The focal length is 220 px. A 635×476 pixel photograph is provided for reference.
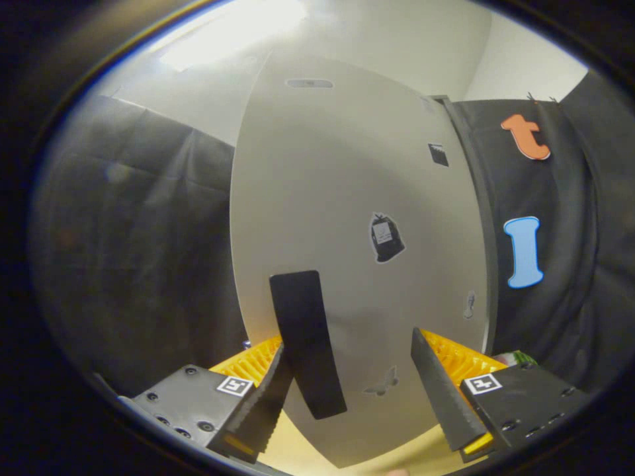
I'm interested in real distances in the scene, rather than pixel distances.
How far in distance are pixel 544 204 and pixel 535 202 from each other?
47mm

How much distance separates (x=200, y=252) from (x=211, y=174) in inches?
14.40

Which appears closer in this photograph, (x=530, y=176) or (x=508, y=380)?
(x=508, y=380)

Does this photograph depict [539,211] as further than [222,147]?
No

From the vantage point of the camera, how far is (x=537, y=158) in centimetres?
47.2

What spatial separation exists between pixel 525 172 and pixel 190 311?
142.1 centimetres

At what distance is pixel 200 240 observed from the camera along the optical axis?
29.66 inches

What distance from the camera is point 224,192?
34.54 inches

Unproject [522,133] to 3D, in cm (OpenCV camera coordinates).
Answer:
(83.3, -55.8, 50.0)

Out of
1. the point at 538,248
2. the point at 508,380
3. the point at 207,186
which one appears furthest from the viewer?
the point at 207,186

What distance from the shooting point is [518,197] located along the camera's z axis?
550 millimetres

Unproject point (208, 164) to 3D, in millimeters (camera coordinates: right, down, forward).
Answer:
(-479, -351, 784)

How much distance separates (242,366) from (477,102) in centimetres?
125.1

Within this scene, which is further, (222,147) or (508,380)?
(222,147)

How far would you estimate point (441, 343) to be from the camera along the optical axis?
9.9cm

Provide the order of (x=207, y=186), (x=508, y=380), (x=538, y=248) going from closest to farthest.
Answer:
(x=508, y=380) → (x=538, y=248) → (x=207, y=186)

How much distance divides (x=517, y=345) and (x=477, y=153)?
38.41 inches

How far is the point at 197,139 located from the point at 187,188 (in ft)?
0.841

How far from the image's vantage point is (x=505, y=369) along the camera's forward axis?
0.153 feet

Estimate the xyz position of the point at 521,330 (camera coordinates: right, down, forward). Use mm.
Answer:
(798, 439, 498)

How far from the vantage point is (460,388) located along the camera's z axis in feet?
0.168

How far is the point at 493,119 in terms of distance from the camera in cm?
58.3

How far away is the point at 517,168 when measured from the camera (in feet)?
1.781
